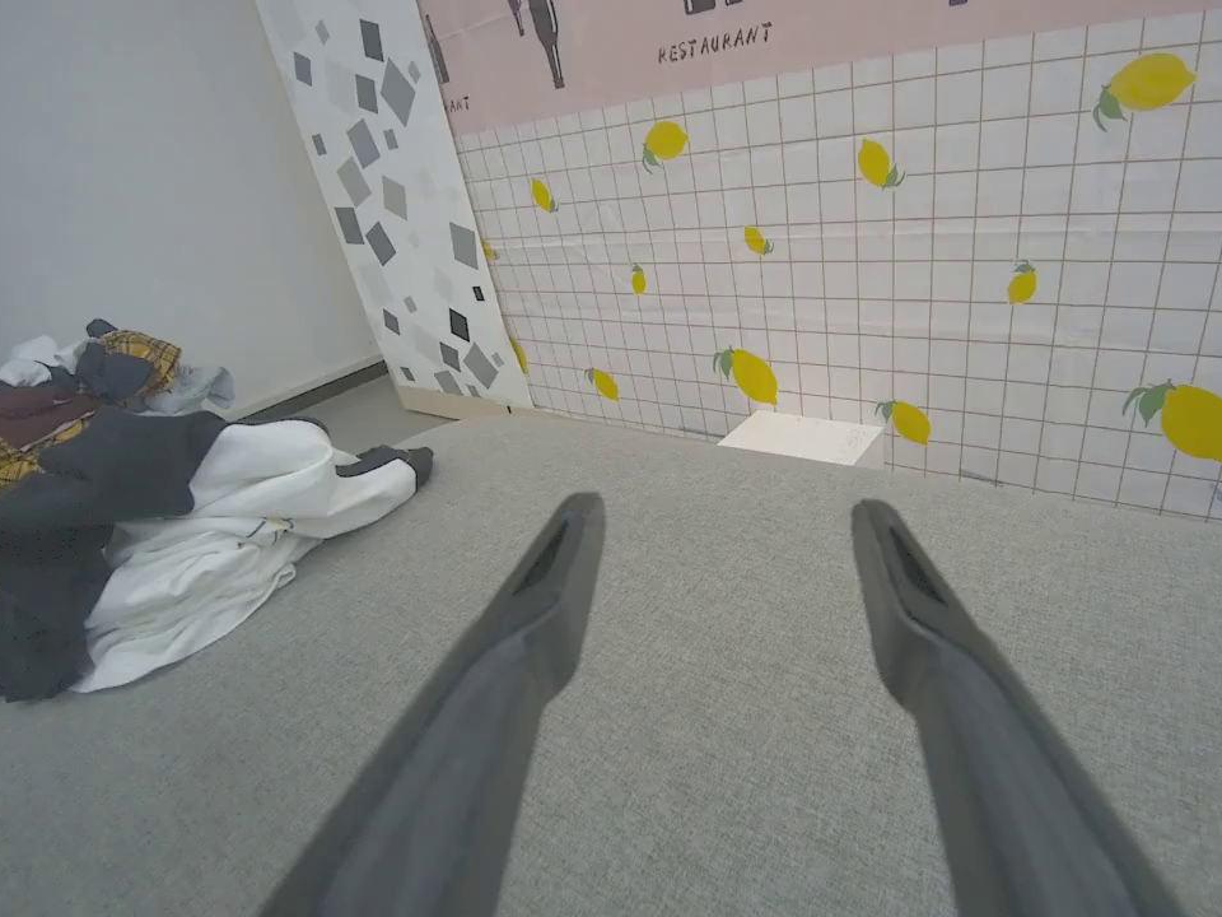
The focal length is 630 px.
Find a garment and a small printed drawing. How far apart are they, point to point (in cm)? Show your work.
Garment: at (203, 564), depth ≈ 32.3 cm
Small printed drawing: at (1198, 415), depth ≈ 69.3 cm
Offset in the image plane ≈ 82.8 cm
Depth offset = 69.3 − 32.3 = 37.0 cm
Distance = √(offset in the image plane² + depth offset²) = √(82.8² + 37.0²) = 90.7 cm
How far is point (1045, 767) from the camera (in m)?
0.061
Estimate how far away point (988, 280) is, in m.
0.756
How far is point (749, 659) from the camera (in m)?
0.260
